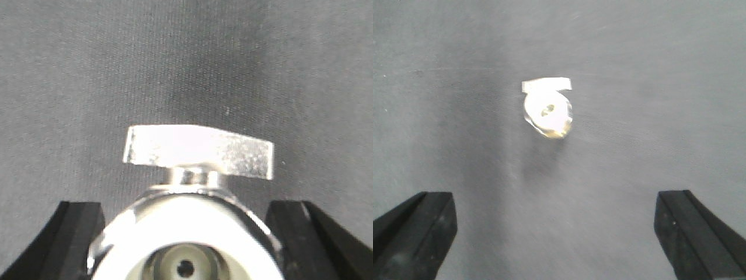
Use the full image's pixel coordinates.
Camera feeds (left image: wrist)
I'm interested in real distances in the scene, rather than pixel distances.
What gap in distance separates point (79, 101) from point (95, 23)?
5.0 centimetres

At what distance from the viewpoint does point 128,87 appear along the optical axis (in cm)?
22.9

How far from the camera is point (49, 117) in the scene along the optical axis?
22.8cm

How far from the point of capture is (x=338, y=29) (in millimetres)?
229

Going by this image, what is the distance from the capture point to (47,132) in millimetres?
228

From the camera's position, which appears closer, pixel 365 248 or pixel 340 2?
pixel 365 248

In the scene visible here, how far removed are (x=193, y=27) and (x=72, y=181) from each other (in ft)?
0.395

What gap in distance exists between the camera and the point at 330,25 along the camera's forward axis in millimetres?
229

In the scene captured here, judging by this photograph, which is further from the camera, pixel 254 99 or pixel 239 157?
pixel 254 99

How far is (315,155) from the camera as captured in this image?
0.229 metres

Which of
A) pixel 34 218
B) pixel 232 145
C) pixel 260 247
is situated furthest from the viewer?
pixel 34 218

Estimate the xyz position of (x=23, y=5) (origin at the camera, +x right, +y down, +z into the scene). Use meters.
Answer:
(-0.102, -0.084, 0.231)

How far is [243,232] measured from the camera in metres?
0.090

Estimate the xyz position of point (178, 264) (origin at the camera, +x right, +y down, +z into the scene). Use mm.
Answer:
(-2, 38, 116)

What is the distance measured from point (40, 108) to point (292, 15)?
6.53 inches

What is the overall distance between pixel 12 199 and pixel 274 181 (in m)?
0.159

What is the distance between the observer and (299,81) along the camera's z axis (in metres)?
0.229

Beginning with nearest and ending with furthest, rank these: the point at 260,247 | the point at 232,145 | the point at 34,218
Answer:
the point at 260,247, the point at 232,145, the point at 34,218

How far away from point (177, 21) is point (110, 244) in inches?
6.67

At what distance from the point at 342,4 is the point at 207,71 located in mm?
93

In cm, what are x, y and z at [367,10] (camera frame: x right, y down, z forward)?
(11.2, -8.0, 22.9)

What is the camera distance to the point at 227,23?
9.07 inches

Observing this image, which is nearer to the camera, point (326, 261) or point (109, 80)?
point (326, 261)
